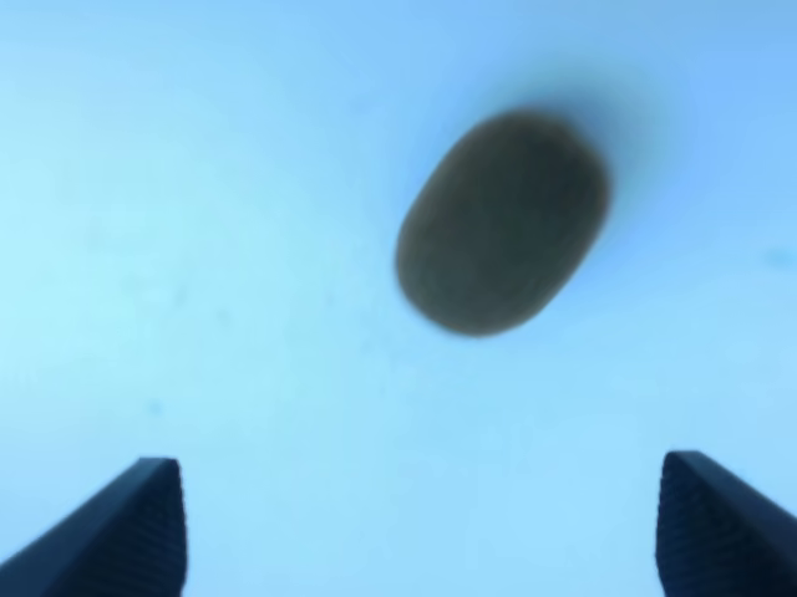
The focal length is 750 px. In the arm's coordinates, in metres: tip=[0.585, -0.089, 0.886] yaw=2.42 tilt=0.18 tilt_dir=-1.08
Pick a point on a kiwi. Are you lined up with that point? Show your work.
Kiwi: pixel (506, 222)
Spot straight below the gripper: (473, 285)
Offset right in the image ~ 0.009 m
Offset up in the image ~ 0.020 m
Image right, in the arm's axes = (cos(yaw), sin(yaw)) = (cos(2.42), sin(2.42)) = (-0.751, 0.661)
Image up, in the arm's axes = (-sin(yaw), cos(yaw)) = (-0.661, -0.751)
Move = offset right * image right + offset up * image up = 0.009 * (-0.751, 0.661) + 0.020 * (-0.661, -0.751) = (-0.020, -0.009) m
Goal = tip + move = (0.585, -0.089) + (-0.020, -0.009) = (0.565, -0.098) m
Length of the move = sqrt((-0.020)**2 + (-0.009)**2) = 0.022 m
Lined up (within 0.02 m)? 0.022 >= 0.02, so no
